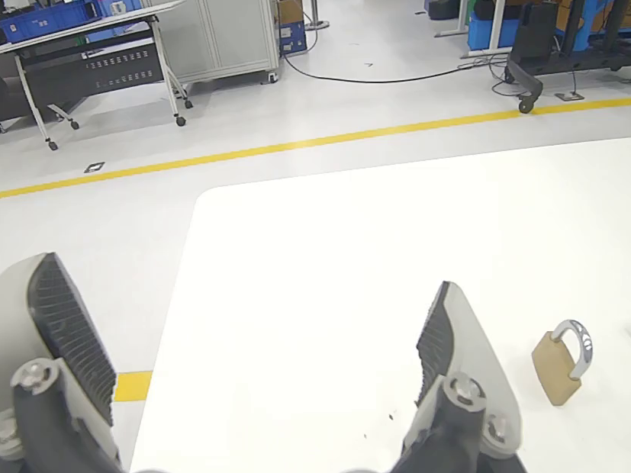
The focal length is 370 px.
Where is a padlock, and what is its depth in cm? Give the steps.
Location: (561, 363)
Edges: (541, 339), (581, 378)
Apparent size = sqrt((581 - 541)**2 + (378 - 339)**2) = 56 px
True size ~ 3.7 cm
Distance = focal length * true size / apparent size = 370 * 3.7 / 56 = 24.4 cm
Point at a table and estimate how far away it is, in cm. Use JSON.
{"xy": [324, 245], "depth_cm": 41.9}
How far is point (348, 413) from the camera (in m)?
0.285
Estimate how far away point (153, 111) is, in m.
2.886
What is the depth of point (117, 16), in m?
2.254
